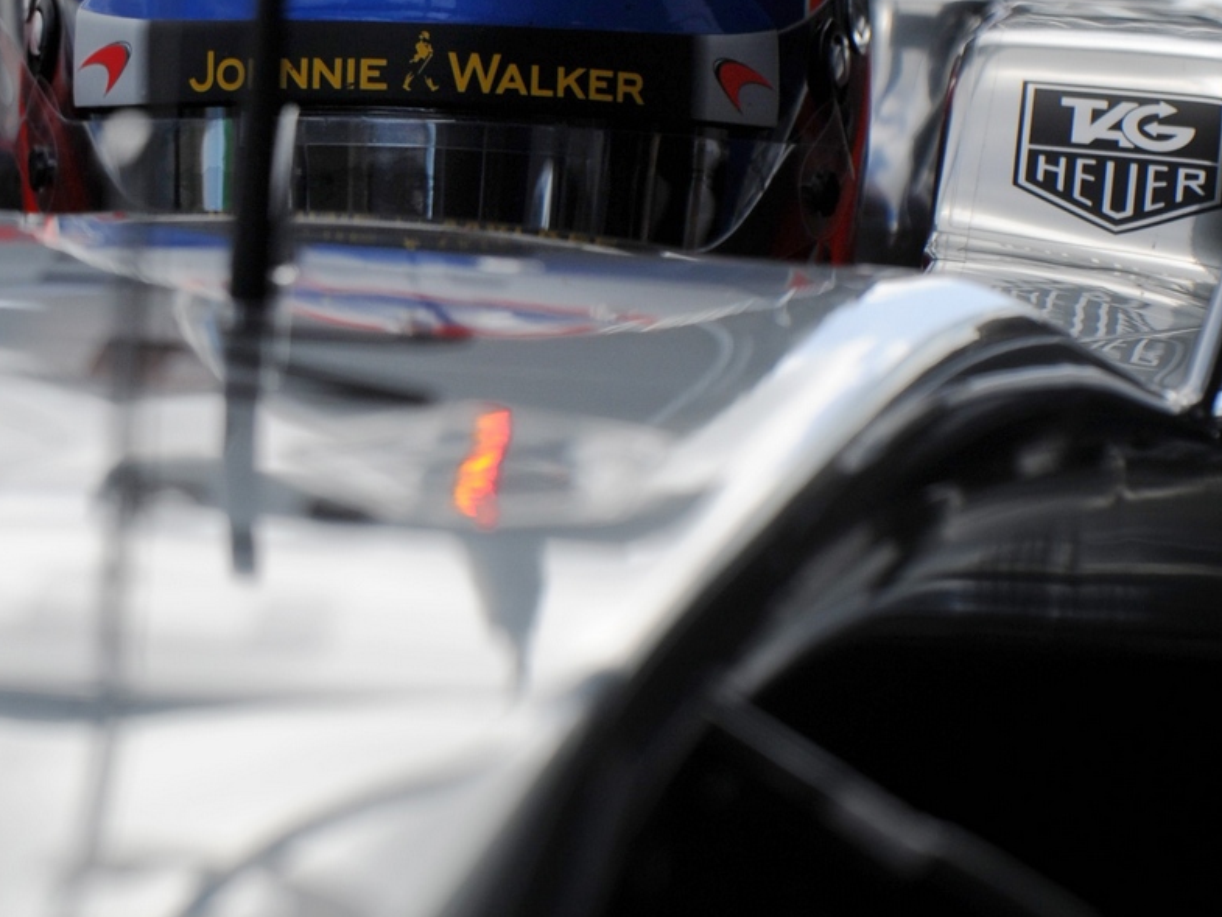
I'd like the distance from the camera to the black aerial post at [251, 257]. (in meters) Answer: 1.19 metres.
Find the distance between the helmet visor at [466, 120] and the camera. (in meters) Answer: 1.49 metres.
